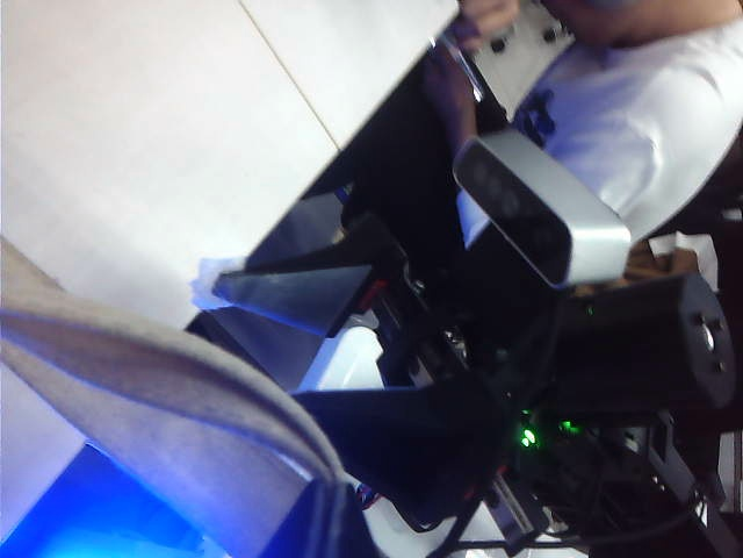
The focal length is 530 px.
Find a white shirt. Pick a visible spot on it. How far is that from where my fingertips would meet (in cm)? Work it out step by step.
Where the fingertips would meet: at (329, 492), depth: about 9.5 cm
White shirt: at (641, 121), depth: about 60.9 cm
Ahead = object depth - fingertip depth = 60.9 - 9.5 = 51.4 cm
Right of the fingertips: about 30.8 cm
Down from the fingertips: about -22.0 cm
Distance = sqrt(ahead^2 + right^2 + down^2) = sqrt(51.4^2 + 30.8^2 + (-22.0)^2) = 63.8 cm
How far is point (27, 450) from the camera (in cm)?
24.4
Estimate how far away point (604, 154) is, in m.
0.638
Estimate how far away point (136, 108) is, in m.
0.306
